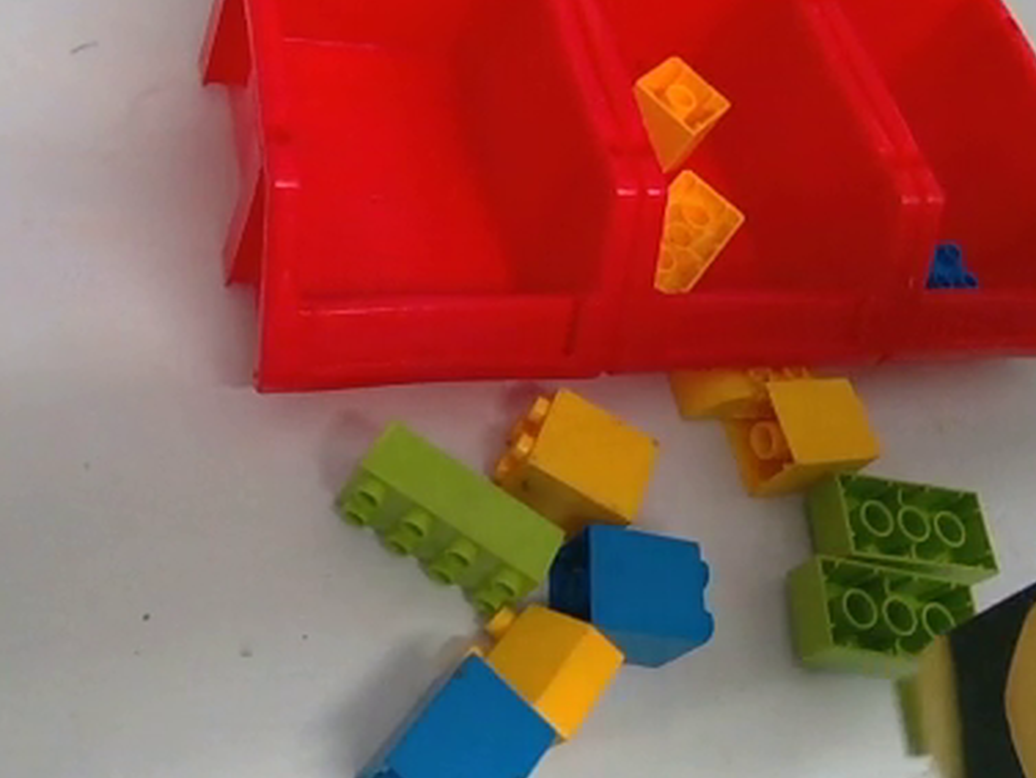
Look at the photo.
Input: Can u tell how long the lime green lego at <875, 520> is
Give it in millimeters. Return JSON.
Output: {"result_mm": 70}
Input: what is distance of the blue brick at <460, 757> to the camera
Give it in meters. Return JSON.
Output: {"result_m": 0.278}
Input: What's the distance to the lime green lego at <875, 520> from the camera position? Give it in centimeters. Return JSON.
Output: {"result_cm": 38.6}
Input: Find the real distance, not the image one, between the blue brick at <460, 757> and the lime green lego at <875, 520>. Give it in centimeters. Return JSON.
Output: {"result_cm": 18.8}
